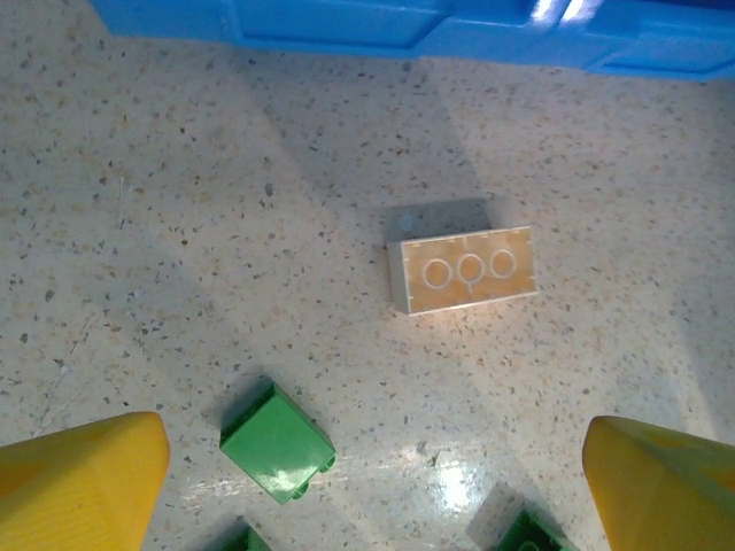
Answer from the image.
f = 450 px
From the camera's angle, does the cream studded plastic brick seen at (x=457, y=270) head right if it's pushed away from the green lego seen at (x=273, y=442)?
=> Yes
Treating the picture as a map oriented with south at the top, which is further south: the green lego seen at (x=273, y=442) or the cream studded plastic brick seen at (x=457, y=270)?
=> The cream studded plastic brick
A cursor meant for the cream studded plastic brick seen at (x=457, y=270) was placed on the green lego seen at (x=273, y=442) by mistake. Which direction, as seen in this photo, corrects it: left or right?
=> Right
